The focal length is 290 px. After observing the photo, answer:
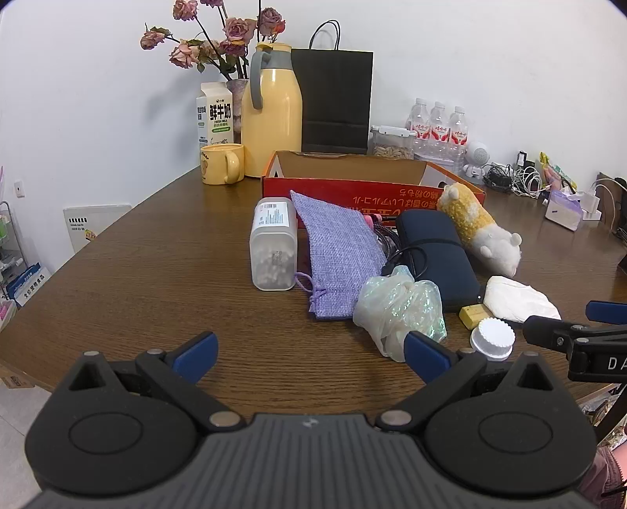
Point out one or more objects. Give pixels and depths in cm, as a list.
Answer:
- shiny crumpled wrapper (400,309): 18.4 cm
- purple pouch (339,251): 25.7 cm
- table (157,251): 33.1 cm
- cotton-swab tub (273,245): 24.8 cm

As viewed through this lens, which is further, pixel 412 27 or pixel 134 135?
pixel 134 135

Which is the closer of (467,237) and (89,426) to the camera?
(89,426)

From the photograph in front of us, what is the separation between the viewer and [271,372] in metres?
0.192

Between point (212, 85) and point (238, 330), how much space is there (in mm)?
650

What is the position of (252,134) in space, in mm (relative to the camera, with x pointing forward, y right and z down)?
(579, -126, -273)

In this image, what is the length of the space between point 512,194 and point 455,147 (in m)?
0.234

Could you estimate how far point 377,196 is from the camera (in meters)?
0.372

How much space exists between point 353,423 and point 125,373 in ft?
0.250

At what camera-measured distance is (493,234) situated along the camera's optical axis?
0.974ft

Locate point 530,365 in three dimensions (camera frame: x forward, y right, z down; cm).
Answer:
(7.1, 7.1, 3.4)

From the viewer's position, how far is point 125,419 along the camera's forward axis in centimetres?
5.1

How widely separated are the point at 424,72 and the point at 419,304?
2.664 feet

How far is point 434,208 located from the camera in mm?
384

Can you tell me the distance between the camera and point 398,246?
316mm

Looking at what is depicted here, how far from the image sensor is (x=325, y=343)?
0.218 metres

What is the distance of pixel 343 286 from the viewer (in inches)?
9.53
